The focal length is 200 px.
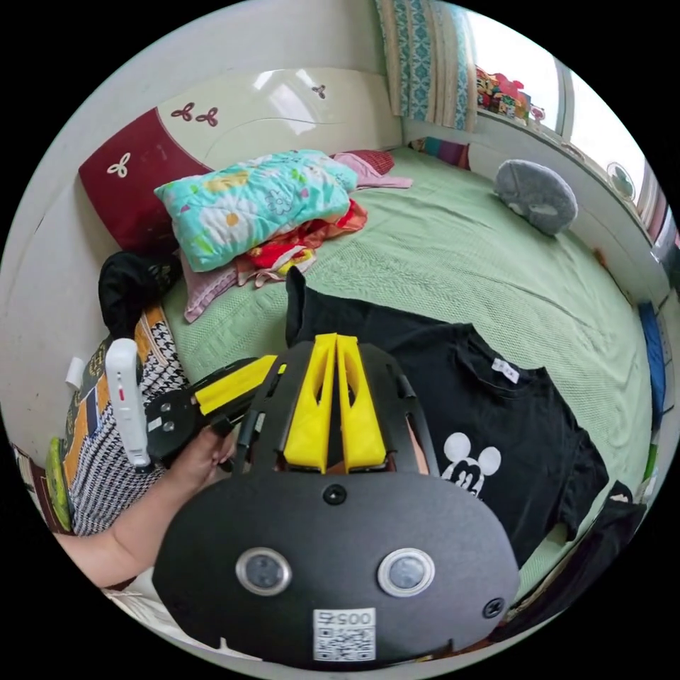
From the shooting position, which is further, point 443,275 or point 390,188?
point 390,188

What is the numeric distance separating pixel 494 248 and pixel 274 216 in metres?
0.646

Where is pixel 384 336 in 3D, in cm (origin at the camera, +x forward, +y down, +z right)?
(35.9, -1.5, 8.1)

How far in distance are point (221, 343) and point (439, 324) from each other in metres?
0.474

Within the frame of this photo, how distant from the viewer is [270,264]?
45.9 cm

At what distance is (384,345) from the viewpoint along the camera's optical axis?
13.70 inches

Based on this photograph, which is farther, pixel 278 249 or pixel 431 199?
pixel 431 199

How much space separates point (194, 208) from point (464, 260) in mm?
666

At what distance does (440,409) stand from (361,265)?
1.219ft

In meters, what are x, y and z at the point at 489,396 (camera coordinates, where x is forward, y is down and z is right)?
(0.290, 0.092, 0.267)

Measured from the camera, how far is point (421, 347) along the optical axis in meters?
0.342

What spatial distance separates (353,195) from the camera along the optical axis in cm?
65.3

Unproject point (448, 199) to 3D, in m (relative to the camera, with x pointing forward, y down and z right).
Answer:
(0.616, -0.604, 0.443)

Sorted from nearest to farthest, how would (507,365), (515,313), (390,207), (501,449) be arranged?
(501,449) → (507,365) → (515,313) → (390,207)

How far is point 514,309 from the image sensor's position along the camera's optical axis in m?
0.363

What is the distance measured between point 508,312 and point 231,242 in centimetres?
65.2

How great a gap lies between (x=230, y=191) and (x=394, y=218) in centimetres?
49.4

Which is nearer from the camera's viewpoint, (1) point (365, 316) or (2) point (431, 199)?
(1) point (365, 316)

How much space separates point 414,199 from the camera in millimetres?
609

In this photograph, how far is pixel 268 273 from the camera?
461mm

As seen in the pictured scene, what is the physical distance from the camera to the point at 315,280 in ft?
1.488

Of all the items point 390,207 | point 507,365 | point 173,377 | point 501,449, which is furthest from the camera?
point 390,207

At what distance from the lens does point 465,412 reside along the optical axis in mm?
288
